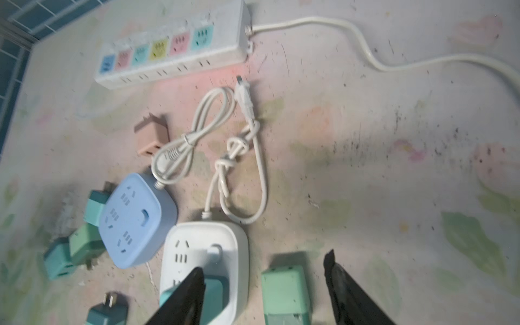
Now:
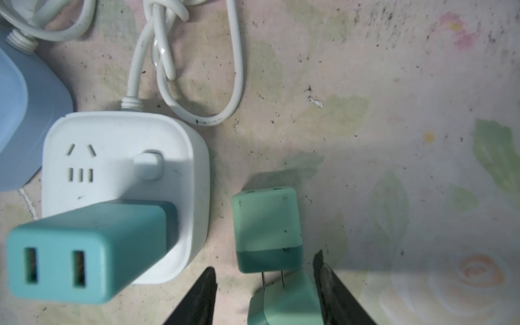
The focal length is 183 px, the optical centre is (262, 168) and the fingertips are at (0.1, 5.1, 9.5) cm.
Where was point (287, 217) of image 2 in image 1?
[294, 290]
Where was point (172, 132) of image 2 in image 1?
[227, 233]
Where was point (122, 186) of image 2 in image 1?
[200, 266]
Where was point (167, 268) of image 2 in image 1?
[223, 322]
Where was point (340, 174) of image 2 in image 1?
[337, 255]
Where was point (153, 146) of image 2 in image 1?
[217, 242]
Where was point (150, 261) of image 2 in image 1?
[213, 316]
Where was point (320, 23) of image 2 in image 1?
[312, 155]
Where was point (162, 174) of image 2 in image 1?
[221, 259]
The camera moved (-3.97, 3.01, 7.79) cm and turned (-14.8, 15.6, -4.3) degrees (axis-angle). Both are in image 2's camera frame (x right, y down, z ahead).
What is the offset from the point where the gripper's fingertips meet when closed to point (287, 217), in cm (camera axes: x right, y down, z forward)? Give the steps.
In image 1: (294, 290)
Lens distortion: small
With the camera's turn undone = (294, 290) rotated by (14.8, -15.6, 4.3) degrees = (236, 230)
Shift in x = 236 − 287 = -51 px
Pixels from centre = 236 − 262 = -26 px
Depth = (focal length × move right − pixels from centre × move ahead) ÷ shift = (183 × (-3.97) − (-26) × 7.79) ÷ (-51) = (-726.51 − (-202.54)) ÷ (-51) = -523.97 ÷ (-51) = 10.3 cm
Right of the camera ≈ 1.4 cm
Down from the camera ≈ 2.6 cm
Offset = (right, down, depth) − fingertips = (1.4, 2.6, 10.3) − (0.1, 5.1, 9.5) = (1.3, -2.5, 0.8) cm
Between the fingers? no
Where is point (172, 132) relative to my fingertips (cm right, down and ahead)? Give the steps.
In image 1: (227, 233)
Lens distortion: small, but non-square pixels can throw off triangulation
Depth by eye ≈ 10.9 cm
Right of the camera = (x − centre x) × depth ÷ focal length = (172 − 262) × 10.9 ÷ 183 = -5.4 cm
Down from the camera = (y − centre y) × depth ÷ focal length = (132 − 168) × 10.9 ÷ 183 = -2.1 cm
Offset = (right, down, depth) − fingertips = (-5.4, -2.1, 10.9) − (0.1, 5.1, 9.5) = (-5.5, -7.2, 1.4) cm
Between the fingers? no
